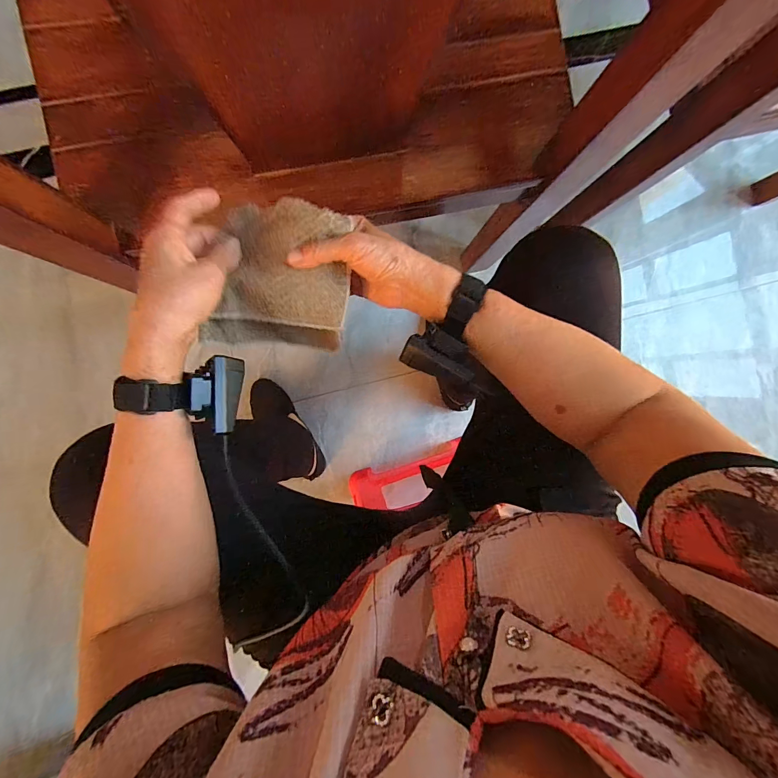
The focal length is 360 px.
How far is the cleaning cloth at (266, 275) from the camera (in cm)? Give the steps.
Edge pixels: (200, 327), (343, 327)
True size ~ 14.2 cm
Apparent size = 343 - 200 = 143 px
Distance = focal length * true size / apparent size = 360 * 14.2 / 143 = 35.7 cm
